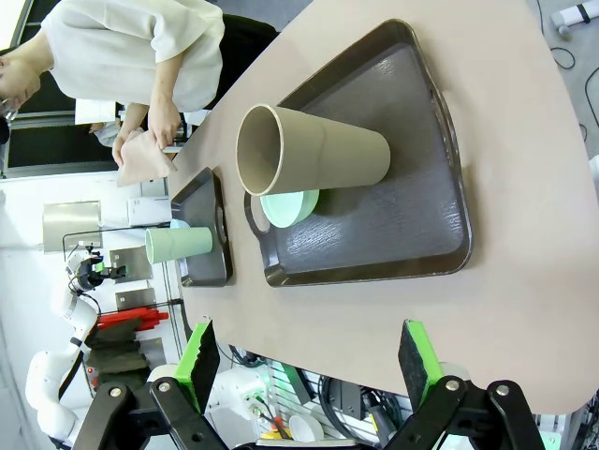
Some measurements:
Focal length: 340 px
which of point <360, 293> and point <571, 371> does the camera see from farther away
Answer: point <360, 293>
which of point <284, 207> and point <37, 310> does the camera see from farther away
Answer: point <37, 310>
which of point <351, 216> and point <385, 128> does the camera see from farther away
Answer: point <351, 216>
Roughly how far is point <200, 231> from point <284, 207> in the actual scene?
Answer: approx. 42.5 centimetres
